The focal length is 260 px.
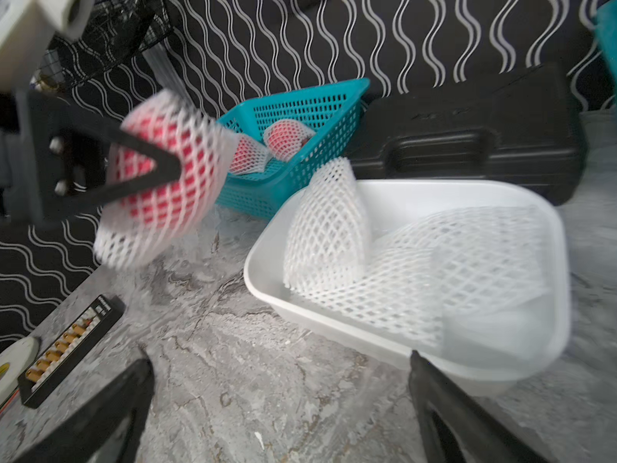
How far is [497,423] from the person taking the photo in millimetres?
69

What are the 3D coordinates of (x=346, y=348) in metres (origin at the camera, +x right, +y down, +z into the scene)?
(0.033, 0.101, 0.248)

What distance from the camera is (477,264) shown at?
0.201 metres

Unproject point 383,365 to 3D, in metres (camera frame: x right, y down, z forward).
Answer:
(0.062, 0.106, 0.229)

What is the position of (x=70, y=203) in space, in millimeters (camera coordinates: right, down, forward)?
(-128, -14, 126)

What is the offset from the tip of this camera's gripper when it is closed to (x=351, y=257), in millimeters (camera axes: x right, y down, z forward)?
(45, -28, 138)

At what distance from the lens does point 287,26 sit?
0.473 meters

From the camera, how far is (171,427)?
0.245 meters

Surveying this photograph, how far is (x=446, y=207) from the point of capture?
0.258 meters

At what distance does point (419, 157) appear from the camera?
33.1 cm

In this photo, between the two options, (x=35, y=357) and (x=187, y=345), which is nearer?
(x=187, y=345)

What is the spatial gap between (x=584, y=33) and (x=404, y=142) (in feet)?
0.788

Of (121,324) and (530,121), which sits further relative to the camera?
(121,324)

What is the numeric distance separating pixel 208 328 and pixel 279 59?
0.492 metres

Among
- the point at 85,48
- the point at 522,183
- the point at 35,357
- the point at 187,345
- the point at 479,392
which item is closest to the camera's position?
the point at 479,392

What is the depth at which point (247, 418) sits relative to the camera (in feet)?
0.759

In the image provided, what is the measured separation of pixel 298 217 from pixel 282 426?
0.561ft

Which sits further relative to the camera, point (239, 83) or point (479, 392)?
point (239, 83)

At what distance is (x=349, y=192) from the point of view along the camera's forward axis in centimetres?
24.4

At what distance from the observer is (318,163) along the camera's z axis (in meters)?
0.365

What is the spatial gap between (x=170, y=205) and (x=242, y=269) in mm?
208

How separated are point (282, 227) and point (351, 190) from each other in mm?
96

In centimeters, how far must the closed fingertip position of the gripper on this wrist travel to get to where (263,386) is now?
17.9

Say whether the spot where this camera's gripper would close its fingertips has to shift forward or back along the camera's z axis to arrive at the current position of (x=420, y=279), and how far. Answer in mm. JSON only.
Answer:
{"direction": "forward", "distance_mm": 102}

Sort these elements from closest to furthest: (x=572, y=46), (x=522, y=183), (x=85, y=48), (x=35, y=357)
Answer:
1. (x=522, y=183)
2. (x=572, y=46)
3. (x=35, y=357)
4. (x=85, y=48)

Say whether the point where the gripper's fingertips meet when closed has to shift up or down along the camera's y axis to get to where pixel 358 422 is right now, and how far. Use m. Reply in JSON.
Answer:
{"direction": "down", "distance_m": 0.088}

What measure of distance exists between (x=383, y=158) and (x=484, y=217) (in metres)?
0.136
